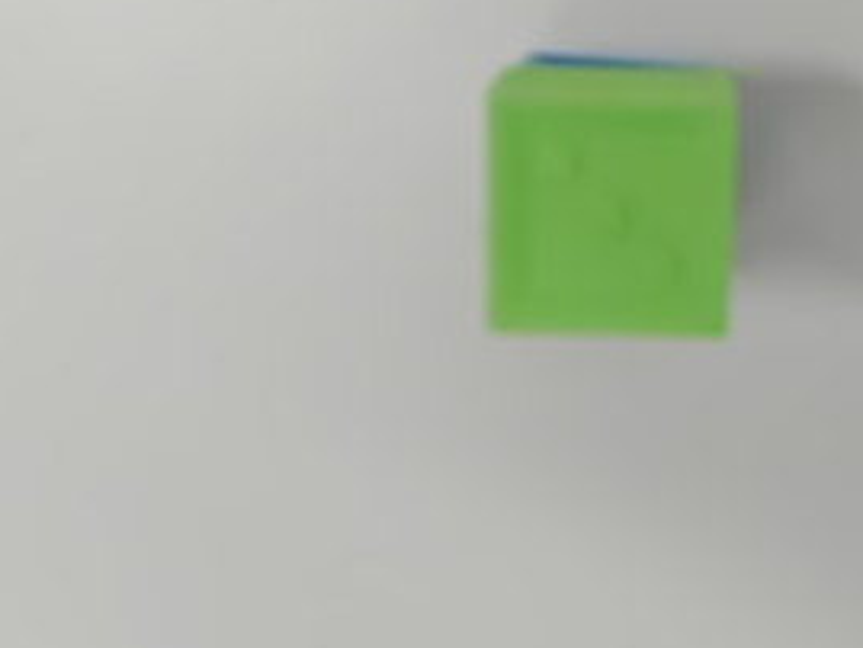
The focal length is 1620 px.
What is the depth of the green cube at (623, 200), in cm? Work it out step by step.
True size ≈ 5.3 cm
Endpoints: (492, 200), (733, 200)
Size in pixels = 733 − 492 = 241 px
Distance from the camera = focal length × true size ÷ size in pixels = 1620 × 5.3 ÷ 241 = 35.6 cm
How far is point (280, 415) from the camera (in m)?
0.474
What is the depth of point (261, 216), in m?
0.458
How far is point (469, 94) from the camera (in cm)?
44.8
